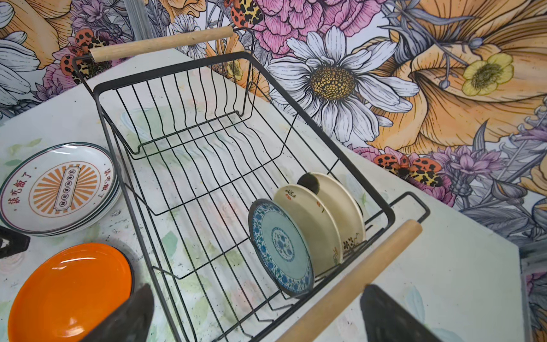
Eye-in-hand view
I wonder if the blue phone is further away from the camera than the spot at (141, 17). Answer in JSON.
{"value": null}
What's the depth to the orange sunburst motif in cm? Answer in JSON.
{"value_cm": 36.0}
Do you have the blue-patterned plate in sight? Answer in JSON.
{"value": true}
